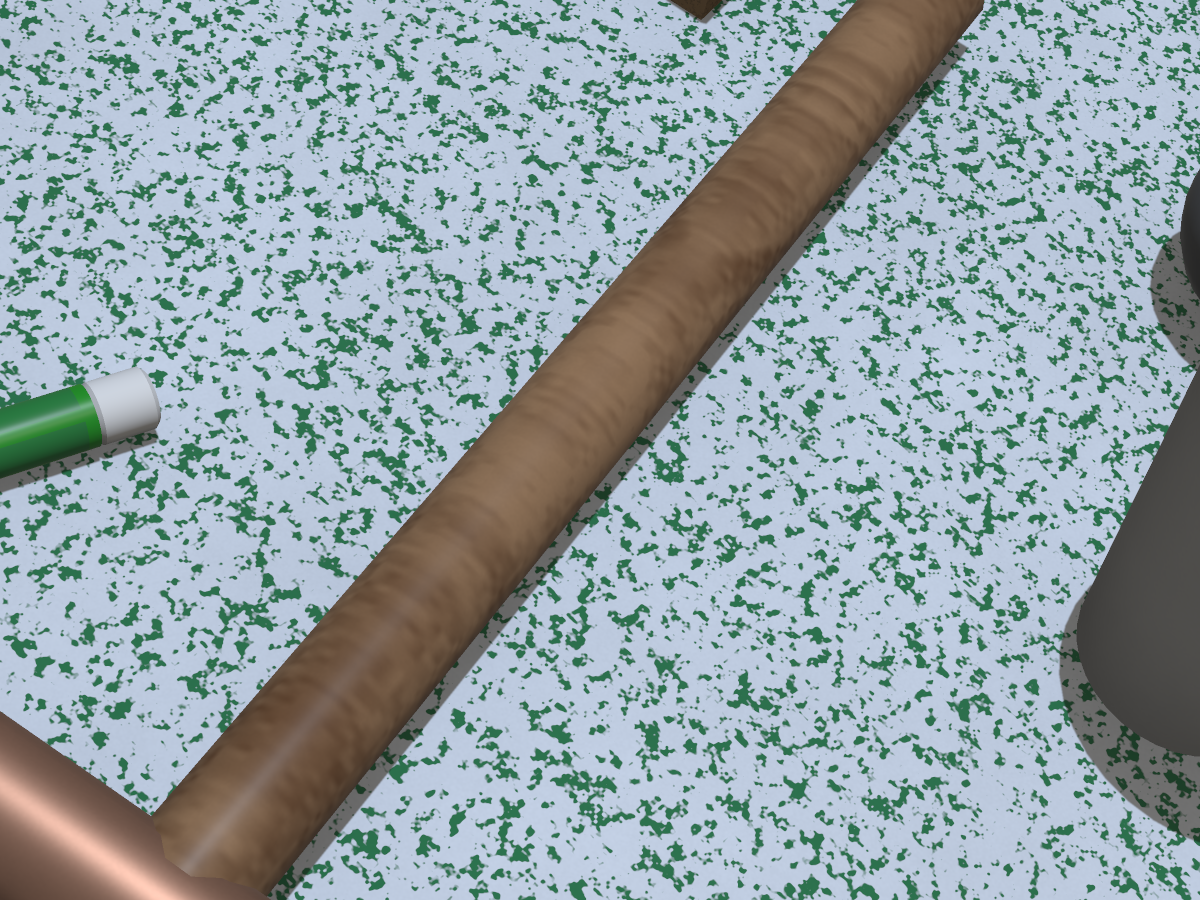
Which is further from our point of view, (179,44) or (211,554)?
(179,44)

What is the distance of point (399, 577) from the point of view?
0.45 metres

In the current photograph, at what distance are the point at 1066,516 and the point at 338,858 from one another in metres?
0.18

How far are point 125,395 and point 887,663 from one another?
0.16 metres

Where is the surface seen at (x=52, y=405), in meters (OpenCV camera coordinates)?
(-0.106, -0.009, 0.466)

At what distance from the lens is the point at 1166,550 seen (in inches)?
17.56

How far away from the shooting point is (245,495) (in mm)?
478

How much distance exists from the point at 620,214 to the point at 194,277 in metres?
0.10

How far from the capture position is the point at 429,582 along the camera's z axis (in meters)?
0.45

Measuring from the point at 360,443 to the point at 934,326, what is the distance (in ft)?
0.44

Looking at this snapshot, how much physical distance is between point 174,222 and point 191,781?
144mm

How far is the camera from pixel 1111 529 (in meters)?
0.51

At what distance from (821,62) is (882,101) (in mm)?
16

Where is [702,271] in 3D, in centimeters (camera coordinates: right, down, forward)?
(2.1, -3.7, 50.0)

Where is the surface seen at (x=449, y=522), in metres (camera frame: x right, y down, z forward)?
(-0.028, 0.014, 0.453)

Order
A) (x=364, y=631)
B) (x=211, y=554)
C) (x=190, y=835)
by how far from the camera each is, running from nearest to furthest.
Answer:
(x=190, y=835)
(x=364, y=631)
(x=211, y=554)

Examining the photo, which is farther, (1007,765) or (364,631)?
(1007,765)

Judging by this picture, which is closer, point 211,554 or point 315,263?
point 211,554

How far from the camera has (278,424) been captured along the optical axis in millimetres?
489

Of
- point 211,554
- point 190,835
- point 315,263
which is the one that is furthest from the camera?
point 315,263

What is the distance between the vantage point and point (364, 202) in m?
0.53

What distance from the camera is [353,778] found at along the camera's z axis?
0.43m

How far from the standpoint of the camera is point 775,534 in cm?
49.7
